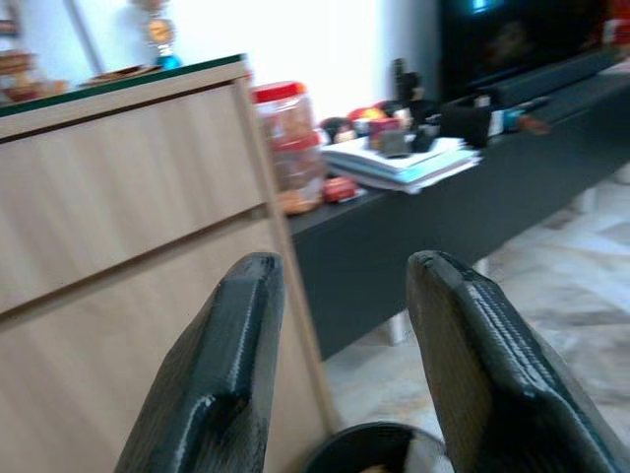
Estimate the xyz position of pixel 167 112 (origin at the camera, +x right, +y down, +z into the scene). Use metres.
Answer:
(-0.156, -0.125, 0.411)

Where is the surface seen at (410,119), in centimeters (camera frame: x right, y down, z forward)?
(27.1, -34.0, 118.9)

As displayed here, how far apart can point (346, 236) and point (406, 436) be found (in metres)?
0.38

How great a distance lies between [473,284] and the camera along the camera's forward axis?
0.246 feet

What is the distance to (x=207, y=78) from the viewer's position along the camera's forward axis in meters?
0.42

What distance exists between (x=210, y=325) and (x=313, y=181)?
0.81 m

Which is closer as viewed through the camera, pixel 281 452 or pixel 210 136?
pixel 210 136

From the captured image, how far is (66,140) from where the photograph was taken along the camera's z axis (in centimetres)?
36.8

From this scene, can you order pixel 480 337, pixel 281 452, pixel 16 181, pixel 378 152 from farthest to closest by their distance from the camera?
pixel 378 152 → pixel 281 452 → pixel 16 181 → pixel 480 337

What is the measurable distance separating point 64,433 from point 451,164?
0.82 m

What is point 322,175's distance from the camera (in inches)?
35.51

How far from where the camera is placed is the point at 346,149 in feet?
3.19

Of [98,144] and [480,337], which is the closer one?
[480,337]

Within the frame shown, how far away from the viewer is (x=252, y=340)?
6.4cm

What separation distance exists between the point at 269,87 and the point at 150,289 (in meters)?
0.50

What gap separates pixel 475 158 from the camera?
3.000 feet

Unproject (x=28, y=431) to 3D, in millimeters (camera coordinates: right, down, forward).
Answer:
(-319, 215, 436)

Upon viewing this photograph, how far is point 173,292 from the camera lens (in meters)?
0.48

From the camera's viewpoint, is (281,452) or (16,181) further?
(281,452)

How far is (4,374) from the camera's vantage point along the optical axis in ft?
1.33

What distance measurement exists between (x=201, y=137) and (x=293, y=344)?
343mm

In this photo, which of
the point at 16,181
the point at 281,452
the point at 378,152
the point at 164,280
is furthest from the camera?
the point at 378,152

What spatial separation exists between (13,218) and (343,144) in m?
0.76
